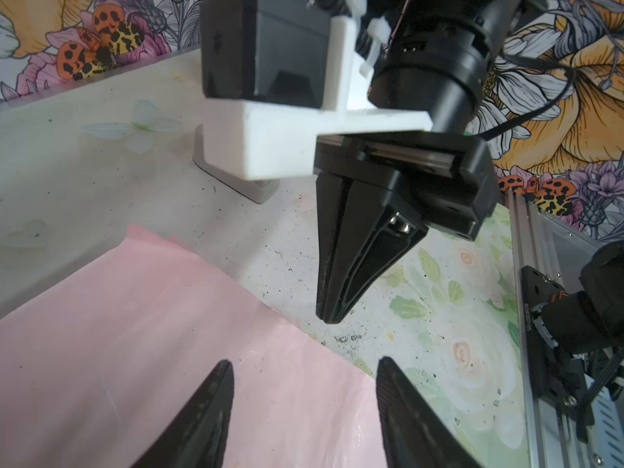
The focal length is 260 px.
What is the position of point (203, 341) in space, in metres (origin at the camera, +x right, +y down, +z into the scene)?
(-0.072, 0.066, 0.175)

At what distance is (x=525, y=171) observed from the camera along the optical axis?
1.829 feet

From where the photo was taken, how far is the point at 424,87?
12.7cm

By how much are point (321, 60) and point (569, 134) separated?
638 mm

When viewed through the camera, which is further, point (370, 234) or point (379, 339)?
point (379, 339)

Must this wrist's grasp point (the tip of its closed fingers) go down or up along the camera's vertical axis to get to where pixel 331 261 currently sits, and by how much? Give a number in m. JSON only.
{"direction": "up", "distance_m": 0.034}

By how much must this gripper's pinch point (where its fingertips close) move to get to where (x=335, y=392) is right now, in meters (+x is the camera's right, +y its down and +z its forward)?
(0.018, 0.051, 0.084)

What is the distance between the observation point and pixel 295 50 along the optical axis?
0.071 metres

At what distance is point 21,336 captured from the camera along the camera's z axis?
0.146m

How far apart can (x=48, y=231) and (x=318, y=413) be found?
11.79 inches

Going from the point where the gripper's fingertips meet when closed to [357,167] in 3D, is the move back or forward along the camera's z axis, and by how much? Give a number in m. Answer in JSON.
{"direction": "forward", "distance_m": 0.033}

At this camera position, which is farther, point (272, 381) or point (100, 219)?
point (100, 219)

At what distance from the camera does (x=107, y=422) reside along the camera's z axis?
0.140 metres

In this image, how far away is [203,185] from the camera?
34.3 centimetres

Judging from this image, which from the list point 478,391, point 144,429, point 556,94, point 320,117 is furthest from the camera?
point 556,94

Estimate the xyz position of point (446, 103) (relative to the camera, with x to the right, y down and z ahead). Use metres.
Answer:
(0.066, -0.059, 0.128)

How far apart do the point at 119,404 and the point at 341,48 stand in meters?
0.192

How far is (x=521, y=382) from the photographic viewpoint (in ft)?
1.077

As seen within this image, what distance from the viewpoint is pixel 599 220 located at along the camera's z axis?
552mm

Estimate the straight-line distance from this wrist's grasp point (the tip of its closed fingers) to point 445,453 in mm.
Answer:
48

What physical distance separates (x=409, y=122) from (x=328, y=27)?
0.050 meters

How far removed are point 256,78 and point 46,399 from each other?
0.604 ft

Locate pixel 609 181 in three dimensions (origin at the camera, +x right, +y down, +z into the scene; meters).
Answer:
(0.562, -0.093, 0.505)

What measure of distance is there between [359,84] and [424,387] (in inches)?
11.52

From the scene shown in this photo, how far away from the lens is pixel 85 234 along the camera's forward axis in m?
0.265

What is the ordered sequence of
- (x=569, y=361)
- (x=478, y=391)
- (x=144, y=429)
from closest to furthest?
(x=144, y=429), (x=478, y=391), (x=569, y=361)

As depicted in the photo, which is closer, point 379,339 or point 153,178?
point 379,339
